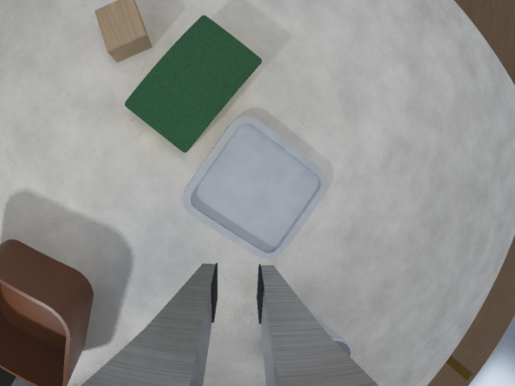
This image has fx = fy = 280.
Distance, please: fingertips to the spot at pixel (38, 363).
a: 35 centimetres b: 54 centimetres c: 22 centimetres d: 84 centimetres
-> a: 35 centimetres
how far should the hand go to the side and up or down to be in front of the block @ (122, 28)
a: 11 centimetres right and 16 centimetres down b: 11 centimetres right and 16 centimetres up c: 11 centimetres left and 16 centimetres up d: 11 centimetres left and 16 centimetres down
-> c: 11 centimetres left and 16 centimetres up
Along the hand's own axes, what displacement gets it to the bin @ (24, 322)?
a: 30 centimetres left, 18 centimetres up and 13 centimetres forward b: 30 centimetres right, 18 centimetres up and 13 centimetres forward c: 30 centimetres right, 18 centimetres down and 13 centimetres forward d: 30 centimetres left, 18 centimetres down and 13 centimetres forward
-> d: 30 centimetres left, 18 centimetres down and 13 centimetres forward
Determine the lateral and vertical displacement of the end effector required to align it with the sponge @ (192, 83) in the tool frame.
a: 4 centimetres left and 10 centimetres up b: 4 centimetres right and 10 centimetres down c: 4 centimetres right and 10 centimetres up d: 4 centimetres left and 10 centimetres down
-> a: 4 centimetres left and 10 centimetres up
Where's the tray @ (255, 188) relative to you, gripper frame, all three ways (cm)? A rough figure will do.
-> 2 centimetres right, 0 centimetres up and 19 centimetres forward
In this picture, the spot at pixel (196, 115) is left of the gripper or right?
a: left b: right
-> a: left
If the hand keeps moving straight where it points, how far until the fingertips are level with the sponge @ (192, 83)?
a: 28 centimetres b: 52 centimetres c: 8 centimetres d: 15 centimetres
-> d: 15 centimetres
